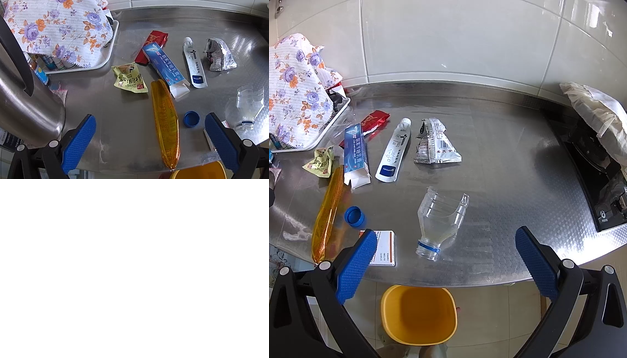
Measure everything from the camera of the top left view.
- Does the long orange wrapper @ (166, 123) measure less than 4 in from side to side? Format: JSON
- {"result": true}
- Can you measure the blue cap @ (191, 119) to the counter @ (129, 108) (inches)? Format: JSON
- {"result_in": 5.1}
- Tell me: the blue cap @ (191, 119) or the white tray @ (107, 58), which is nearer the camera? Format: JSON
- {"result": "blue cap"}
